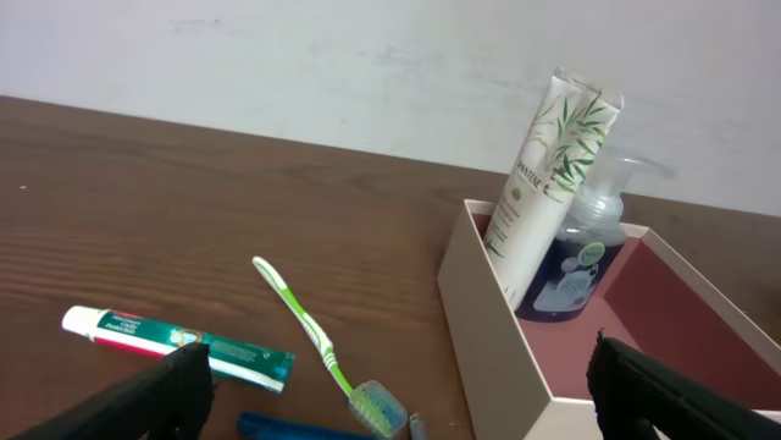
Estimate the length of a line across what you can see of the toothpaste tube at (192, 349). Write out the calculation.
Real size ~ 14.6 cm
Edges: (64, 318), (287, 373)
Size in pixels = sqrt((287 - 64)**2 + (373 - 318)**2) = 230 px
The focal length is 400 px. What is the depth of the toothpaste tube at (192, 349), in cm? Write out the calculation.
Depth = focal length * real size / size in pixels = 400 * 14.6 / 230 = 25.4 cm
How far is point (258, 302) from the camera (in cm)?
32.0
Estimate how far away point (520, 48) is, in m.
0.552
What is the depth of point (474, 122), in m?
0.607
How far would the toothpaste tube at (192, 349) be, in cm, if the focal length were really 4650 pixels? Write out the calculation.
Depth = focal length * real size / size in pixels = 4650 * 14.6 / 230 = 295.2 cm
